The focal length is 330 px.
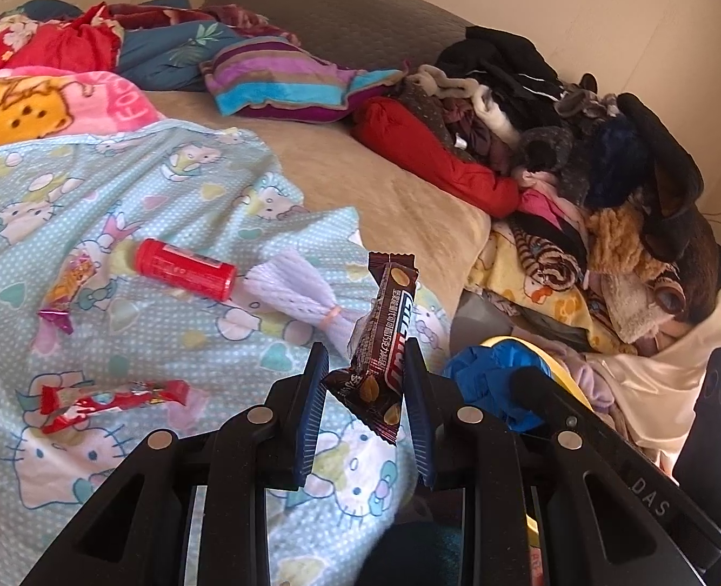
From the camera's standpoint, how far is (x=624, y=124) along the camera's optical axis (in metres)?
0.639

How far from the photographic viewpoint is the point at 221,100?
519mm

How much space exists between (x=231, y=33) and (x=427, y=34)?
0.907 m

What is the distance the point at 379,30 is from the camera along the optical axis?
3.806ft

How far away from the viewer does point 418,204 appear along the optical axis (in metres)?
0.667

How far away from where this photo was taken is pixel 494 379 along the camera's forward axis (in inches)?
6.23

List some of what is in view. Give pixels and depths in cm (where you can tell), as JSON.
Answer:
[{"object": "red wrapper", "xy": [111, 401], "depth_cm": 15.4}, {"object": "cat-print blanket", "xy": [37, 211]}, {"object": "pink-and-yellow wrapper", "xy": [65, 289]}, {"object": "pink bear blanket", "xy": [25, 115]}, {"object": "white foam net", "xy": [301, 301]}, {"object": "brown snack wrapper", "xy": [381, 349], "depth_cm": 11.3}]

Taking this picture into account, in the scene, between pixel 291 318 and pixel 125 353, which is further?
pixel 291 318

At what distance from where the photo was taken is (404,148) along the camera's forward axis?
2.515 ft

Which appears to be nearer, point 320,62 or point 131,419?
point 131,419

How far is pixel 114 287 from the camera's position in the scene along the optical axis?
0.220 metres

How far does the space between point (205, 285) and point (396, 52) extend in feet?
4.684

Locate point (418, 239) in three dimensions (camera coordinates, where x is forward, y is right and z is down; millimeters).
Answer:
(533, 94, -86)

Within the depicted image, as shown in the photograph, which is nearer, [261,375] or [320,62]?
[261,375]

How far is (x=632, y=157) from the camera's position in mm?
634

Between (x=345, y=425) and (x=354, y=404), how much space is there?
14.6cm

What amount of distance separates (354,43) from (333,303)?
147.2 centimetres

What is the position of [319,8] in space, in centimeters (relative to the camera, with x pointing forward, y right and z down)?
(117.7, -20.5, -138.1)
